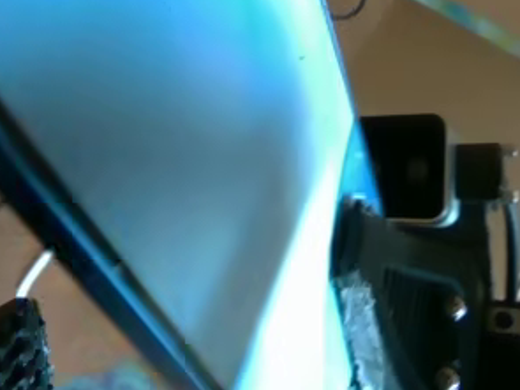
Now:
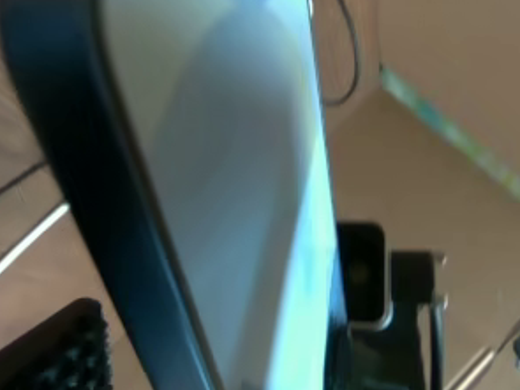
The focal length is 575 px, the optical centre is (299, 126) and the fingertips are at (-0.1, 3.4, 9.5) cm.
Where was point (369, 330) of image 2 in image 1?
[423, 226]
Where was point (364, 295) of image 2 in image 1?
[420, 192]
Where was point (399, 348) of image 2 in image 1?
[460, 245]
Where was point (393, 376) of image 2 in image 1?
[435, 265]
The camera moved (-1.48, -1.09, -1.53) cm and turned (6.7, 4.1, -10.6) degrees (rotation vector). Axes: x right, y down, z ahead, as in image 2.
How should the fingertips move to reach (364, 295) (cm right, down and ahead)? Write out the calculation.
Same point in image 1: (420, 192)
Lens distortion: small
Without the rotation = (420, 192) rotated by (-6.7, -4.1, 10.6) degrees = (359, 278)
Parallax in y = 278 − 295 = -17 px
Pixels from centre = 278 − 126 = 152 px
Depth = (focal length × move down − pixels from centre × move ahead) ÷ parallax = (575 × (-1.09) − 152 × (-1.53)) ÷ (-17) = (-626.75 − (-232.56)) ÷ (-17) = -394.19 ÷ (-17) = 23.2 cm
Right of the camera = (x − centre x) × depth ÷ focal length = (364 − 299) × 23.2 ÷ 575 = 2.6 cm
Down from the camera = (y − centre y) × depth ÷ focal length = (295 − 126) × 23.2 ÷ 575 = 6.8 cm
From the fingertips = (right, down, depth) − fingertips = (2.6, 6.8, 23.2) − (-0.1, 3.4, 9.5) = (2.7, 3.4, 13.7) cm
Between the fingers? no
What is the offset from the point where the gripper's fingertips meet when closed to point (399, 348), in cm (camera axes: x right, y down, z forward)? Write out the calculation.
Same point in image 1: (460, 245)
Lens distortion: small
Without the rotation = (460, 245) rotated by (-6.7, -4.1, 10.6) degrees = (390, 339)
Parallax in x = 390 − 399 = -9 px, too small to triangulate
Depth by eye ≈ 22.1 cm
Right of the camera = (x − centre x) × depth ÷ focal length = (399 − 299) × 22.1 ÷ 575 = 3.8 cm
Down from the camera = (y − centre y) × depth ÷ focal length = (348 − 126) × 22.1 ÷ 575 = 8.5 cm
From the fingertips = (right, down, depth) − fingertips = (3.8, 8.5, 22.1) − (-0.1, 3.4, 9.5) = (3.9, 5.1, 12.6) cm
Between the fingers? no
